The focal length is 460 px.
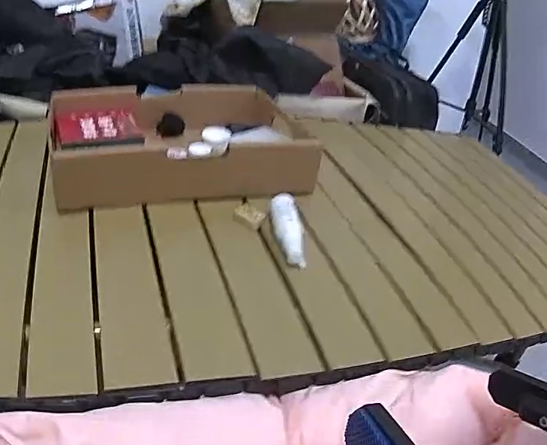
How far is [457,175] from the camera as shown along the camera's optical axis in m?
0.74

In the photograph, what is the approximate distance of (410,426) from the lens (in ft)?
0.95

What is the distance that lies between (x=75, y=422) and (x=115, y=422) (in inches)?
0.97

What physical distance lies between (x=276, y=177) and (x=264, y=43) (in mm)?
325

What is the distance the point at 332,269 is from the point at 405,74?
0.84 meters

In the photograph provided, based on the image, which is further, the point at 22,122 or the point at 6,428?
the point at 22,122

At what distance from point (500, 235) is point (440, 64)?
90.2cm

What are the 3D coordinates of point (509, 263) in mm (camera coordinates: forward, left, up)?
(547, -312, -43)

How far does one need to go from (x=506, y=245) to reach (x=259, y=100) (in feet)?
1.33

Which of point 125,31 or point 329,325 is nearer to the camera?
point 329,325

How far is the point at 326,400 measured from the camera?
0.32m

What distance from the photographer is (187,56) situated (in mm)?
956

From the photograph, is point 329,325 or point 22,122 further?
point 22,122

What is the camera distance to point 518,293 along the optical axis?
496mm

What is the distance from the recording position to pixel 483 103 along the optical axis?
1.37m

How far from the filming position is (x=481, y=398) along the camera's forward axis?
13.22 inches

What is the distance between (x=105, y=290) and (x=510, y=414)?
36.4 cm

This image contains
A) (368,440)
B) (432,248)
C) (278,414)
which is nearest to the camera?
(368,440)

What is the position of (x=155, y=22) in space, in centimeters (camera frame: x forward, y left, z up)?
(110.2, 27.6, 52.5)

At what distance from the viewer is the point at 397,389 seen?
32.5cm

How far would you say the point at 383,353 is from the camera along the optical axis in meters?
0.37

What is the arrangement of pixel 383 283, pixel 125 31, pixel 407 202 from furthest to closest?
pixel 125 31
pixel 407 202
pixel 383 283

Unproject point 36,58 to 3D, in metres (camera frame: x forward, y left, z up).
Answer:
(0.725, 0.408, 0.312)
